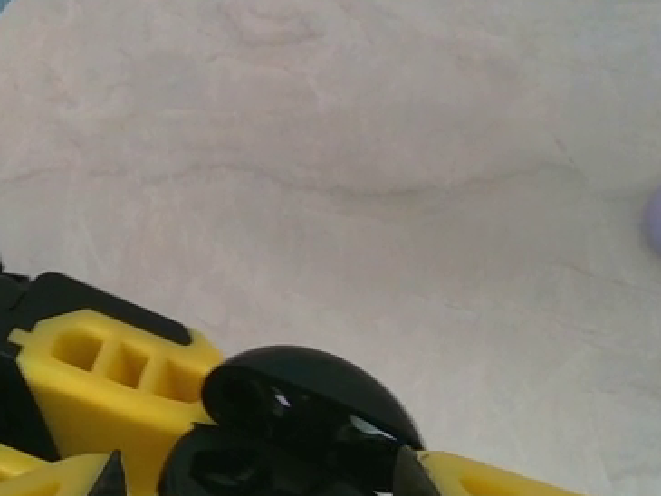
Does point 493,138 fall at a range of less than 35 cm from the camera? Nope.
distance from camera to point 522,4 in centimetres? 47.8 cm.
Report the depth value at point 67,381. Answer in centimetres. 14.4 cm.
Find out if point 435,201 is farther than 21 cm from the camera Yep.
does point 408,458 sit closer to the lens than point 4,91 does Yep.
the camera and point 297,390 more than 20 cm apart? Nope.
